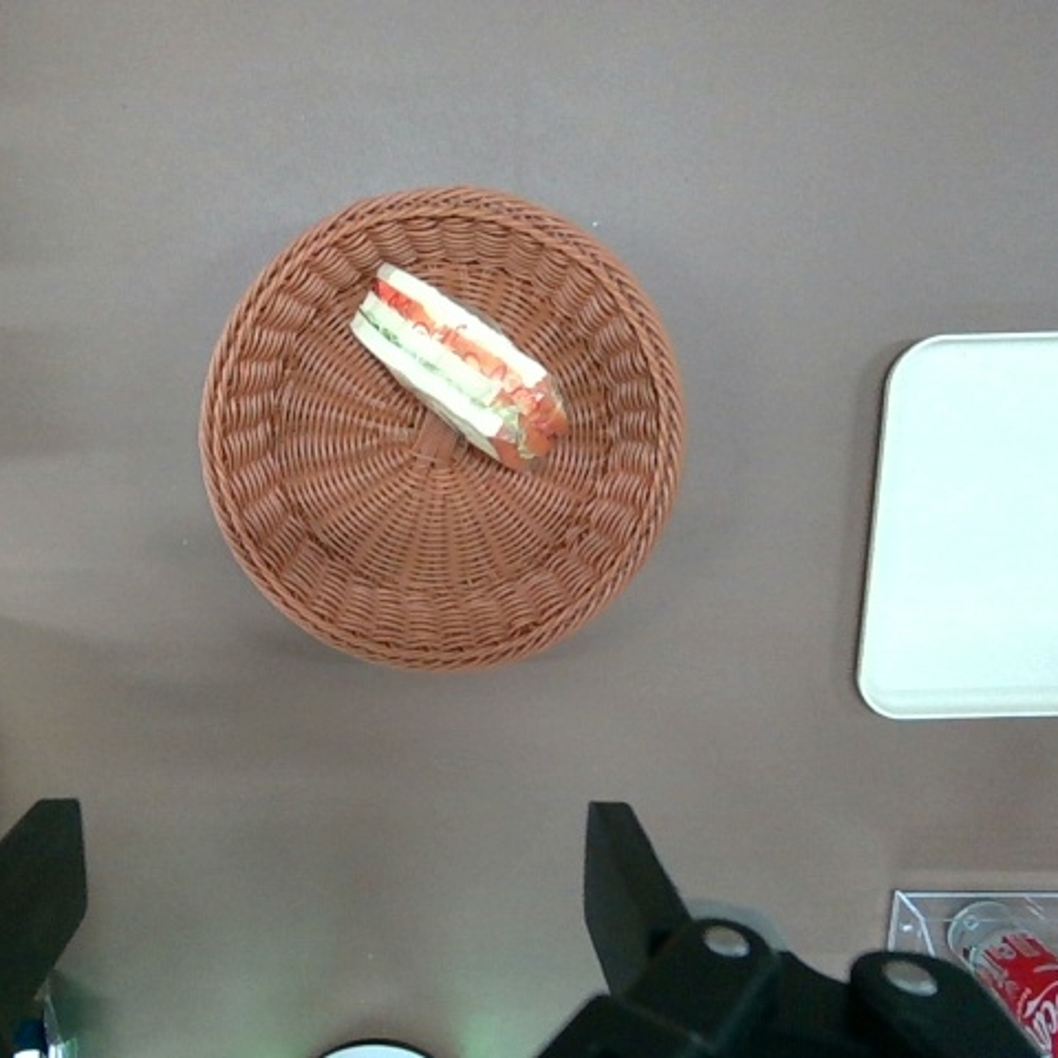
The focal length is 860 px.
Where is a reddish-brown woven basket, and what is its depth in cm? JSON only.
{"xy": [415, 552], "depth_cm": 57.7}
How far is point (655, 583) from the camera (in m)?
0.59
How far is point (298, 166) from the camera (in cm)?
53.7
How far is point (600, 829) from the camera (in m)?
0.14
